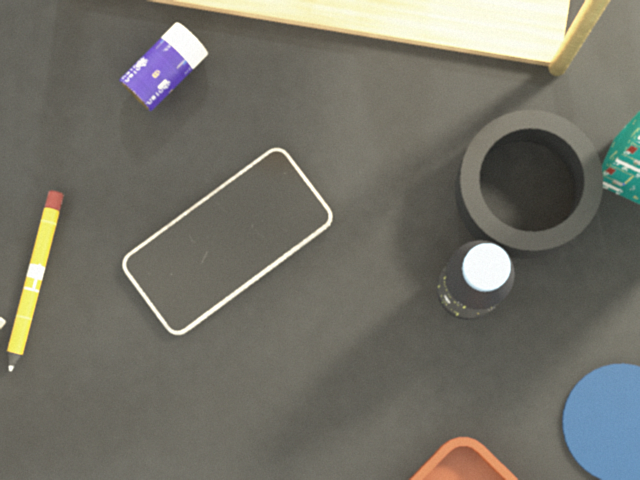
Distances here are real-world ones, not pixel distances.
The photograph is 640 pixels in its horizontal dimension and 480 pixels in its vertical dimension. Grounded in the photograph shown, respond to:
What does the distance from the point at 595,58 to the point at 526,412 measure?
0.27 m

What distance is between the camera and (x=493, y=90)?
1.16 meters

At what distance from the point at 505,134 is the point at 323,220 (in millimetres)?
149

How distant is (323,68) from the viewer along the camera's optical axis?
1.16m

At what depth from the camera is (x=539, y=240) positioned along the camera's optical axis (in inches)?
43.01

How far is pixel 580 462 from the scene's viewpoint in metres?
1.11

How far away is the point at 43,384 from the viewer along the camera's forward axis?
1.13 meters

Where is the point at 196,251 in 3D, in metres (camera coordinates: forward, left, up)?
(1.132, 0.092, -0.009)

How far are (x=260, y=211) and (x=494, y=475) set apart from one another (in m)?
0.26

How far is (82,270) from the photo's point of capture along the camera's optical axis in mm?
1138

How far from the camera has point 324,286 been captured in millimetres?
1136

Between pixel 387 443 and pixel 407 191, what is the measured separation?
7.43 inches

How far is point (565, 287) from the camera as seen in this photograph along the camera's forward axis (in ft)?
3.73

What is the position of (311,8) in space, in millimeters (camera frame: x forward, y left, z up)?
(1154, 6, 175)
